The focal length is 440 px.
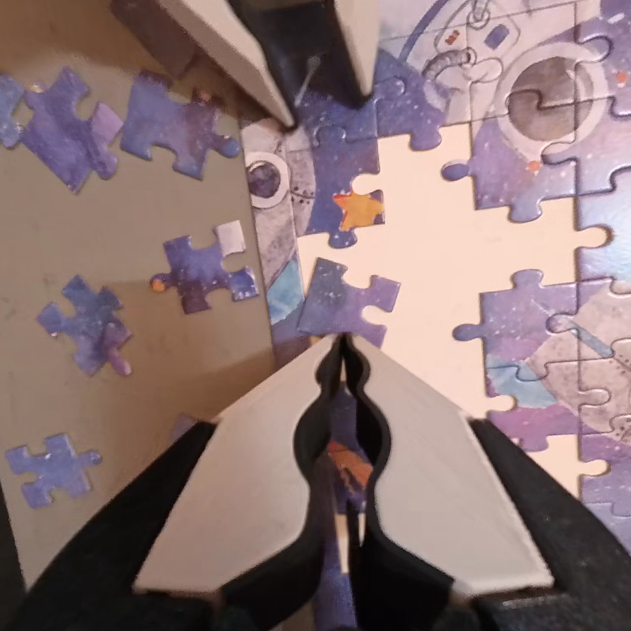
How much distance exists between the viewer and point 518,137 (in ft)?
0.484

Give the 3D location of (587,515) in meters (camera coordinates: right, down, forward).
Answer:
(0.046, 0.034, 0.066)

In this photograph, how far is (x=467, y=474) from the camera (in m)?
0.076

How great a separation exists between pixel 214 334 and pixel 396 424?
0.100 m

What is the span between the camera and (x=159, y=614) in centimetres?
5.6

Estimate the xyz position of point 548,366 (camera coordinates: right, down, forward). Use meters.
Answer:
(0.083, 0.019, 0.148)

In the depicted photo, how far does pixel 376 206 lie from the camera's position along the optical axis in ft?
0.517

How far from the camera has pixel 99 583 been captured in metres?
0.061

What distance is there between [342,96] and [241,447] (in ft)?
0.404

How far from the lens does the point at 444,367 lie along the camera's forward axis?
0.157 meters

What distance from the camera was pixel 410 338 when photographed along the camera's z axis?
6.23 inches

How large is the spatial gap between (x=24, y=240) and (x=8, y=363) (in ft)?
0.167

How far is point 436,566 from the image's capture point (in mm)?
60

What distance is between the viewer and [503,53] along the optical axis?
148 mm

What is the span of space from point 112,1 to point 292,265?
0.104 metres

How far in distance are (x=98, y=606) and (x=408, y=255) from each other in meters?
0.132

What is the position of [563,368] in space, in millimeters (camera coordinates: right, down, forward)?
(88, 20, 148)
